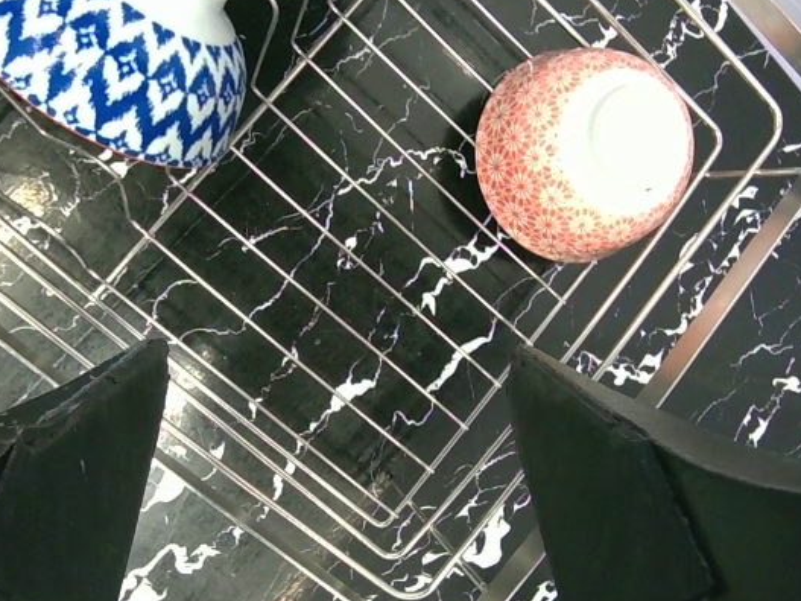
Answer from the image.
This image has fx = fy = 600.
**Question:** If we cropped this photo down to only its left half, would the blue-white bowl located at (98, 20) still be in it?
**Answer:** yes

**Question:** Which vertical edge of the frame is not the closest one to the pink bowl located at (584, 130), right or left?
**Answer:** left

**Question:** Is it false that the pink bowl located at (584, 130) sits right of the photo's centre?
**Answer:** no

